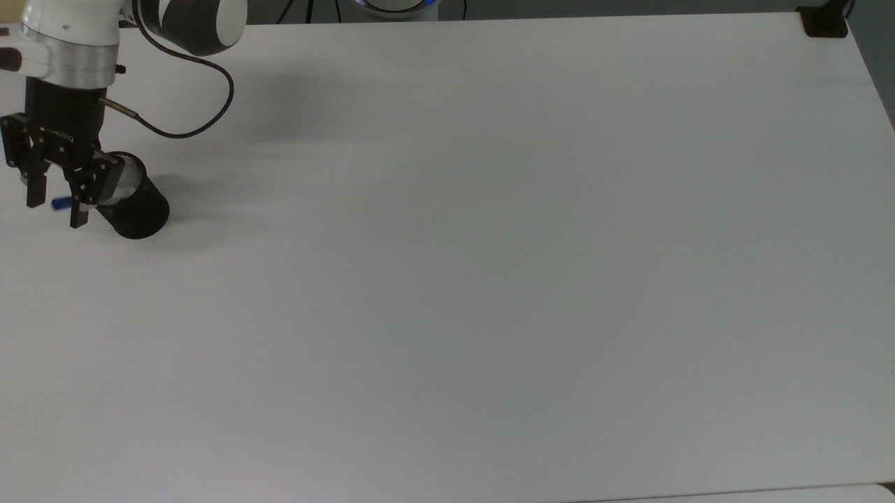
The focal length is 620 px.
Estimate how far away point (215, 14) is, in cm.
65.3
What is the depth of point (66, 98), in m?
0.640
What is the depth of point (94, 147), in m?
0.694
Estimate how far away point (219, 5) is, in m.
0.653
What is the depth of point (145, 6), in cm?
65.6
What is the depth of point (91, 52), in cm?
62.1
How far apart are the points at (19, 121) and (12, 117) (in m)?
0.008
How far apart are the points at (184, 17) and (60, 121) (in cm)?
16.9
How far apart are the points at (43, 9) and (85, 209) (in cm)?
22.6
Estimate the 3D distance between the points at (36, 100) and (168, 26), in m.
0.153
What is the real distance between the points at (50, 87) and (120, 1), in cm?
11.7
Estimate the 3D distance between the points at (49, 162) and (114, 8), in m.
0.203
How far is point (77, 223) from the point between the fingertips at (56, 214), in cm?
3.4
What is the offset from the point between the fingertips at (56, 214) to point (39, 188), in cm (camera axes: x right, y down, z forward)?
-1.5, -3.1, -0.9
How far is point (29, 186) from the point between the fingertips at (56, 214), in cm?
4.3
